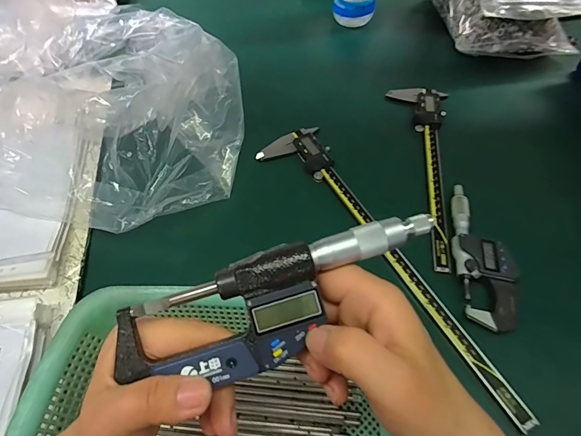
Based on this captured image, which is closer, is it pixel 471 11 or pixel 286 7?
pixel 471 11

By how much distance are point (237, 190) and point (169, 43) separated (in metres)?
0.24

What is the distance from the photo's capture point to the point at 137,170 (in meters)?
0.41

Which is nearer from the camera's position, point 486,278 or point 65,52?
point 486,278

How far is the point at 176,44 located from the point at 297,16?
348 mm

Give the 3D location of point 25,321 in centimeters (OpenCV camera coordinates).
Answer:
(-24.5, 9.5, 34.7)

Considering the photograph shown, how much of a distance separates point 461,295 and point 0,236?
53.9cm

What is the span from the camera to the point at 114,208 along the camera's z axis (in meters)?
0.42

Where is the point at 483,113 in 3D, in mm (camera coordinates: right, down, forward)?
(299, -164, 606)

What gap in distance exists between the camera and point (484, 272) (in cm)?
39.0

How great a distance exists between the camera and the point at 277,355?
7.65 inches

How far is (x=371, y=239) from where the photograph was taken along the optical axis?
203mm

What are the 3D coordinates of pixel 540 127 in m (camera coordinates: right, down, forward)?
(0.361, -0.132, 0.568)

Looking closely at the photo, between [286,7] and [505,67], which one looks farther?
[286,7]

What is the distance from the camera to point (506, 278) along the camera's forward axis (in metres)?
0.39

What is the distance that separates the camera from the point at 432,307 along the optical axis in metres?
0.38

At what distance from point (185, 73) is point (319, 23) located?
0.36m

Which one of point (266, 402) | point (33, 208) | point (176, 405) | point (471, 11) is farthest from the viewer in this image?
point (471, 11)

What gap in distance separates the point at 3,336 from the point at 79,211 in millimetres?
153

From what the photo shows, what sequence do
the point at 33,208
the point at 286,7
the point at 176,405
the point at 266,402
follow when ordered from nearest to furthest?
the point at 176,405 < the point at 266,402 < the point at 33,208 < the point at 286,7

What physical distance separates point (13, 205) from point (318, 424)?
40.0 cm

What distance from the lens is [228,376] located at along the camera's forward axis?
19.4 cm

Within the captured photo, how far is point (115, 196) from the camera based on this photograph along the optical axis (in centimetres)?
42.3
